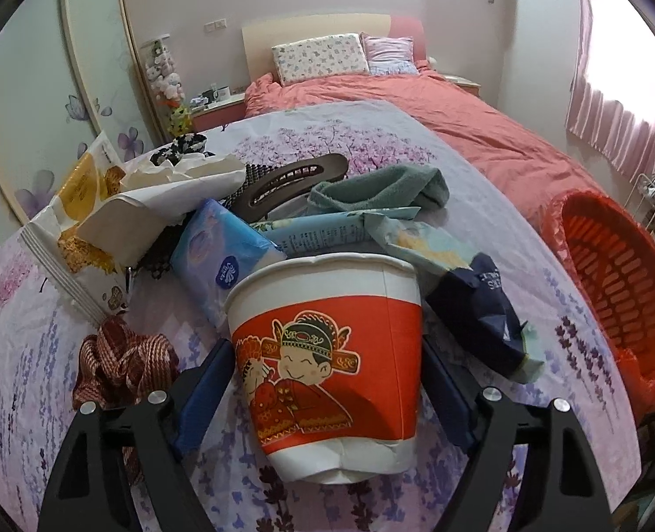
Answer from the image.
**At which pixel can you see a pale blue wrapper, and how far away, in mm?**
x=423, y=243, 121 mm

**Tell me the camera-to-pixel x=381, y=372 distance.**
roughly 83 mm

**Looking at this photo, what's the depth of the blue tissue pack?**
roughly 131 mm

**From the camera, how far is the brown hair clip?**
roughly 196 mm

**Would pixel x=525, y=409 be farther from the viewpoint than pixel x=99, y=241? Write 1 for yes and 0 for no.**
0

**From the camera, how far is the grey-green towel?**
roughly 176 mm

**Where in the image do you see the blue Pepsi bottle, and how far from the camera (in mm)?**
blue Pepsi bottle not found

